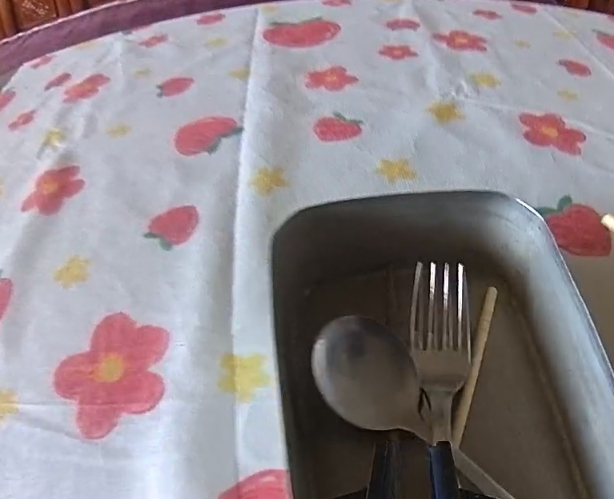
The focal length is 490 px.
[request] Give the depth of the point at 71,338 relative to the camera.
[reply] Roughly 25.4 cm.
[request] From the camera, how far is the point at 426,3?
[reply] Roughly 54.0 cm.
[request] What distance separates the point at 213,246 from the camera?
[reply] Roughly 28.6 cm.
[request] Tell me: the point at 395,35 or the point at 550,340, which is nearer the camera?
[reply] The point at 550,340.
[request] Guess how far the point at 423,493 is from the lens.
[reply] Roughly 17.9 cm.
